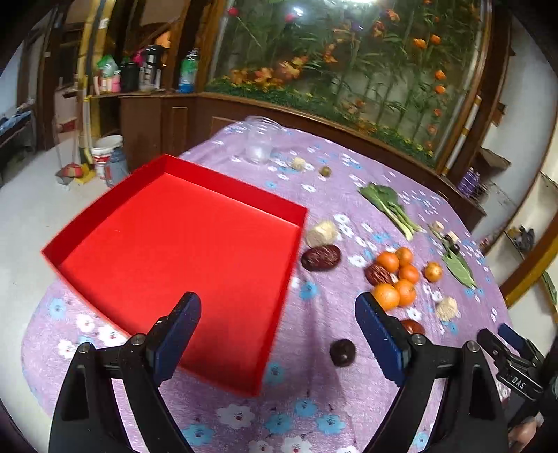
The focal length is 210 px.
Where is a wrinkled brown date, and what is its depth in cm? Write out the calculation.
Location: (324, 257)
Edge pixels: (319, 246), (322, 270)
Size in the image = sqrt((322 - 319)^2 + (270 - 246)^2) = 24 px
Actual size ≈ 2.9 cm
Depth = focal length * actual size / size in the image = 210 * 2.9 / 24 = 25.4 cm
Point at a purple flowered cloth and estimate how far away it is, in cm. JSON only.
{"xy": [310, 405], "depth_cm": 13.6}
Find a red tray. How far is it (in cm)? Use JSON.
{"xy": [179, 227], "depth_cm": 23.6}
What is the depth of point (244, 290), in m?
0.206
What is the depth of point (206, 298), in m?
0.187
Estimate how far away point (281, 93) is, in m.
1.155
